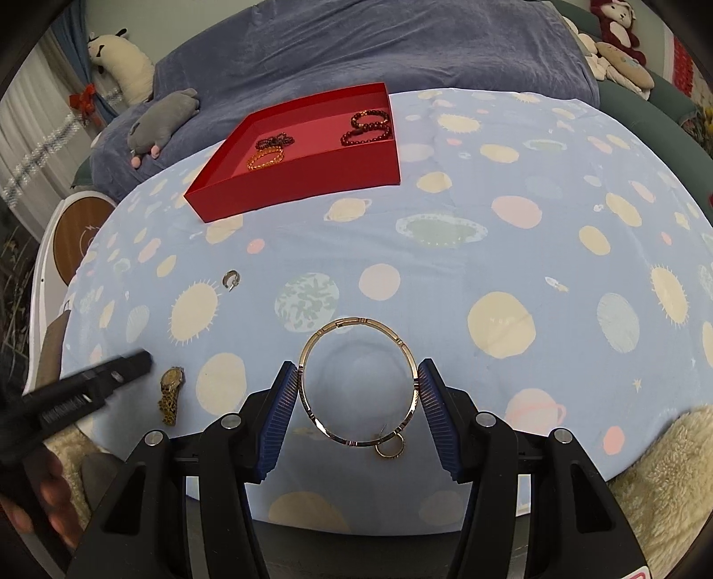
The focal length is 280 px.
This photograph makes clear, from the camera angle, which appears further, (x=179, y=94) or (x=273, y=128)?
(x=179, y=94)

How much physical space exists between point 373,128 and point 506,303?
29.7 centimetres

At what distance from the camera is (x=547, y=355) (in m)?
0.141

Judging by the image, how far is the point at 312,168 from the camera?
236mm

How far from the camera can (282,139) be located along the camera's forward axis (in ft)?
1.172

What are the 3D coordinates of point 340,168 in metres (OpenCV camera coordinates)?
(-0.016, -0.123, 0.237)

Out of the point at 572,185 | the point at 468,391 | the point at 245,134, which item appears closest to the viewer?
the point at 468,391

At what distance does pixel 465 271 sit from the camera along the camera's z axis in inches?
7.31

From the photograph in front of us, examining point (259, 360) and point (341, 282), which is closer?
point (259, 360)

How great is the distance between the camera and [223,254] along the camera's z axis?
25.4 centimetres

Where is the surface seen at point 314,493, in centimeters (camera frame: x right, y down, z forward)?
(-2.5, 11.3, 13.0)

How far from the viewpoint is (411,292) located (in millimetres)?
187

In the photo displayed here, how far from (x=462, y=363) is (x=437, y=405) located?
0.072m

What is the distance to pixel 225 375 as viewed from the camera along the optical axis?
0.183 meters

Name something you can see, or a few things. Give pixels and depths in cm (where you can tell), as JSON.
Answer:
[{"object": "small gold ring", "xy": [391, 448]}, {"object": "small silver ring", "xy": [231, 279]}, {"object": "watch", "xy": [171, 392], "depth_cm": 17.8}, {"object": "thin gold bangle", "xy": [356, 321]}, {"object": "red tray", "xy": [303, 177], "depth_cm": 24.6}, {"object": "grey plush toy", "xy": [163, 120], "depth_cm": 78.7}]

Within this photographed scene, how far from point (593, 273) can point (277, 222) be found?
0.952 ft

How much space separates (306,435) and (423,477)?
0.073 m

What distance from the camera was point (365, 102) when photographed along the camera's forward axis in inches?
14.39
